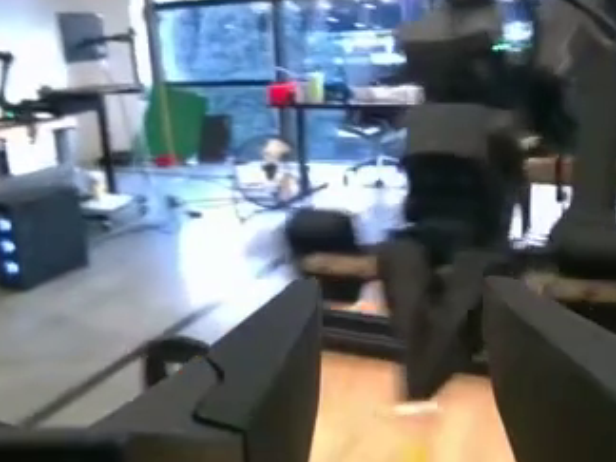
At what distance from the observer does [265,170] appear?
16.391 ft

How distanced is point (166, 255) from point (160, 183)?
1384mm

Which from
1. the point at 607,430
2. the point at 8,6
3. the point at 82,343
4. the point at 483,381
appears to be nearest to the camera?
the point at 607,430

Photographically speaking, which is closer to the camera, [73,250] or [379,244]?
[379,244]

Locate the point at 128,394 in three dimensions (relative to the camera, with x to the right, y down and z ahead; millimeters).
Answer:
(-694, 634, 2475)

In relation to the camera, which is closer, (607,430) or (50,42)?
(607,430)

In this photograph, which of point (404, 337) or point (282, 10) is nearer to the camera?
point (404, 337)

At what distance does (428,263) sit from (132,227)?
464.1 centimetres

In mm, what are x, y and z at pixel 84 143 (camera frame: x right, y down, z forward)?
(-1586, -628, 4479)

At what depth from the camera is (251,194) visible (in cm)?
494.9

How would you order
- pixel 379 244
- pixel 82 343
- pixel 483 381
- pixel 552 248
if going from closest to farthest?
pixel 552 248 < pixel 379 244 < pixel 483 381 < pixel 82 343

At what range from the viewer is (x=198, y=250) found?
417.7cm

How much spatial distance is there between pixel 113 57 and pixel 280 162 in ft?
4.870

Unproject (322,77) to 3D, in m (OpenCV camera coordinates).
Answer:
(0.122, -1.261, 4.995)

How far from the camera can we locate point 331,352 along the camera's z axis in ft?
2.464

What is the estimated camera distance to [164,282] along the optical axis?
362.4cm

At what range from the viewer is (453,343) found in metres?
0.301

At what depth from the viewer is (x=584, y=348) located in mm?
75

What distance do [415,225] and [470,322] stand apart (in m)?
0.058

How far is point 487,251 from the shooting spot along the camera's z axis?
31.5 centimetres

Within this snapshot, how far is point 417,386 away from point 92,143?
4584 millimetres

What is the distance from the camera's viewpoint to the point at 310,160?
5148 mm

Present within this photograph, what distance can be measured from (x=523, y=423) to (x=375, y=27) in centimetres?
498.9
